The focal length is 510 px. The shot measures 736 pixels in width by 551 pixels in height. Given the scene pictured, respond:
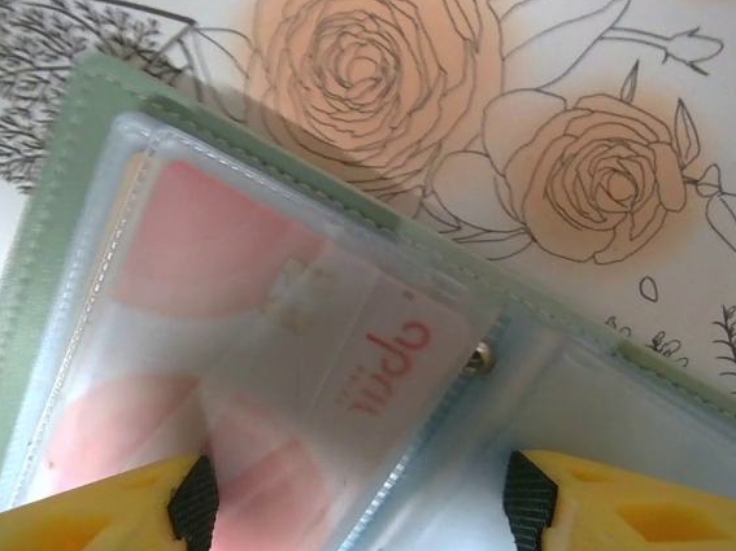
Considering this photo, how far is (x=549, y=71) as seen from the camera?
0.258 ft

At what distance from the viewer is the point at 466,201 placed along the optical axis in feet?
0.278

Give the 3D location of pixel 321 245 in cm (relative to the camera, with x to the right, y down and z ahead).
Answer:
(-0.8, -0.5, 8.4)

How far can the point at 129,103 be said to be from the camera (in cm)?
8.5

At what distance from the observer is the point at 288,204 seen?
83 mm

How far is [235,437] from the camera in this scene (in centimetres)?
9.2

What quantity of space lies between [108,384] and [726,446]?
114mm

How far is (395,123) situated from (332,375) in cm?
4.4

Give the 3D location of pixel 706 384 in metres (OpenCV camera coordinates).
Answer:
(0.060, 0.019, 0.089)

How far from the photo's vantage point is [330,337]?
0.086 metres

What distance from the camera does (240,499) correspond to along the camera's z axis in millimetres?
94

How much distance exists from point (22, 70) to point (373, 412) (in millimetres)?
85

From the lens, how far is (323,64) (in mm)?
81

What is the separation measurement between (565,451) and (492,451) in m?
0.015

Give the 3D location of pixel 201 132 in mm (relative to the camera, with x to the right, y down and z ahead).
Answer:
(-28, -24, 84)

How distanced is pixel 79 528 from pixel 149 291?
38 millimetres

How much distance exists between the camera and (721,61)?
7.6 centimetres
